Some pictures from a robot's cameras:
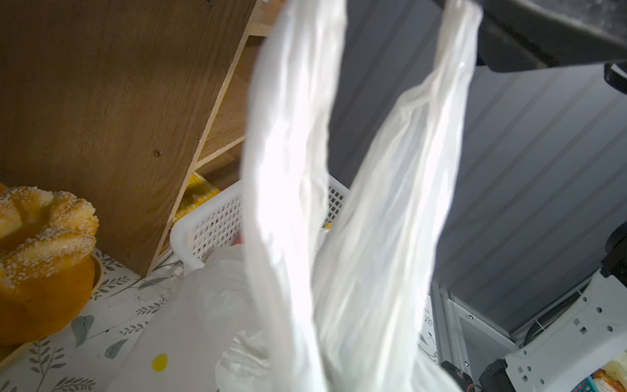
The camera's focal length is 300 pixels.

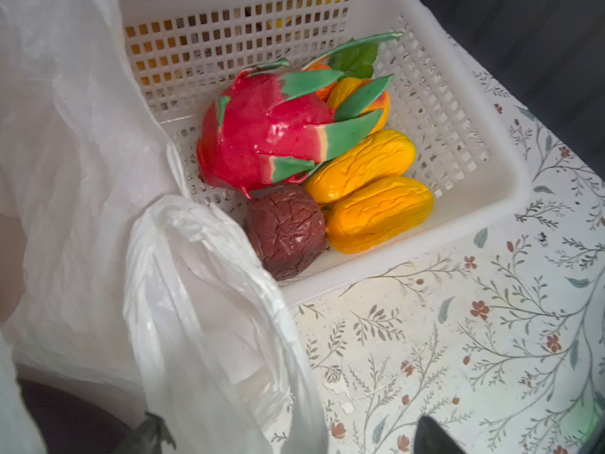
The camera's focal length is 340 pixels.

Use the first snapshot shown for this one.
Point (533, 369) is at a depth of 37 centimetres.
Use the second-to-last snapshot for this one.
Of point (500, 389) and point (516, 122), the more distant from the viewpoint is point (516, 122).
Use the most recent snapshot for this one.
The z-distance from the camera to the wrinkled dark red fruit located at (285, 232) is 27 centimetres.
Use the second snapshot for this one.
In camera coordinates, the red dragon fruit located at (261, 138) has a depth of 27 centimetres.
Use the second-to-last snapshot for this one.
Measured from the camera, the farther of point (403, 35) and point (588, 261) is point (588, 261).
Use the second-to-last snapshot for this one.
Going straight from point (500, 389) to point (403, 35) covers 56 centimetres.
